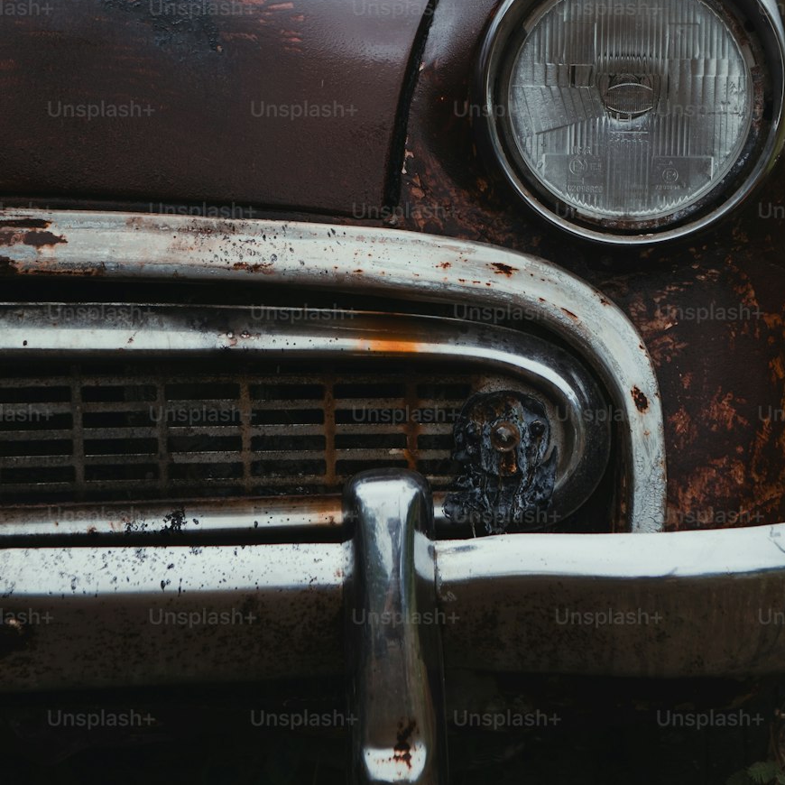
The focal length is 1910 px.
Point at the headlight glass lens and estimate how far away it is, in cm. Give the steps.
Position in the image: (628, 98)
Opposite edges: (509, 147), (752, 52)
Size in pixels = sqrt((752 - 509)**2 + (147 - 52)**2) = 261 px
Actual size ~ 17.0 cm
Depth = focal length * actual size / size in pixels = 1910 * 17.0 / 261 = 124.4 cm
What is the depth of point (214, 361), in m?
1.238
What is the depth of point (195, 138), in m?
1.245
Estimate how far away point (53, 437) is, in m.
1.235
